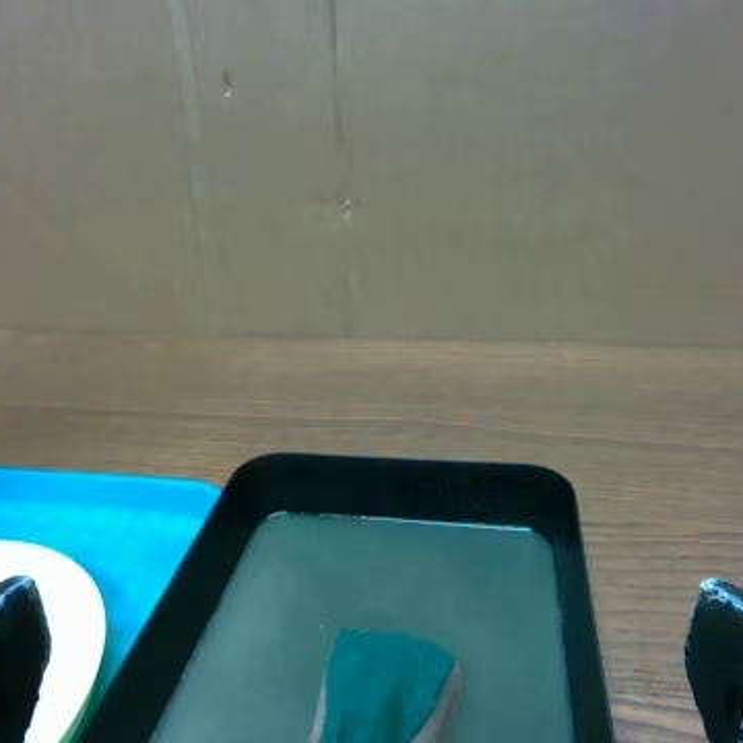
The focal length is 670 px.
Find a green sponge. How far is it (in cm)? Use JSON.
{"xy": [391, 692], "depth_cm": 25.9}
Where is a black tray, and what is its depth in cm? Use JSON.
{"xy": [283, 483], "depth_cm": 39.3}
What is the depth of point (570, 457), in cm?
44.9
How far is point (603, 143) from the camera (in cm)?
54.0
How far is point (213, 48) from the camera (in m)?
0.570
